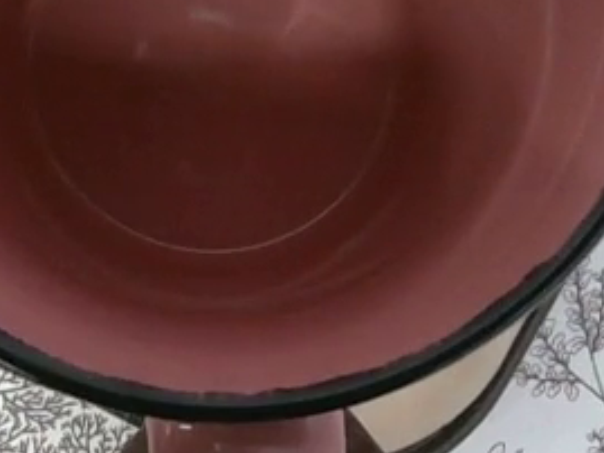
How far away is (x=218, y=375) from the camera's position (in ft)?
0.294

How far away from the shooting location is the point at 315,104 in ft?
0.472

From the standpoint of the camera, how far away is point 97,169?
14.2 cm

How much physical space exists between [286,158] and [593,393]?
12.2cm

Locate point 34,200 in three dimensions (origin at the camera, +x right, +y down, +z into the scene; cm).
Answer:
(-3.5, -0.3, 12.7)

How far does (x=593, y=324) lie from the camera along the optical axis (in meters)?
0.230

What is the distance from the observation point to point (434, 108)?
5.23 inches

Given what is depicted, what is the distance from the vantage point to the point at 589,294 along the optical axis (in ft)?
0.753

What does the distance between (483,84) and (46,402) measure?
12.4 cm

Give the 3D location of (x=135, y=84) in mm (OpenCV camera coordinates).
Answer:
(-24, -20, 141)

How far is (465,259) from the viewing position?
0.334 ft

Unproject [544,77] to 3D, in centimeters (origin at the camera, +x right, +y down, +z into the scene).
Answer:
(2.6, -1.6, 10.9)

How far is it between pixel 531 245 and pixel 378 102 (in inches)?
2.19

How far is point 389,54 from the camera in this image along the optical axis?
5.60 inches

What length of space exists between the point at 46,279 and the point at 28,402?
0.340ft

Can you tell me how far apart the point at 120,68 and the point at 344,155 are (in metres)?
0.035

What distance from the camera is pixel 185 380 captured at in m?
0.088
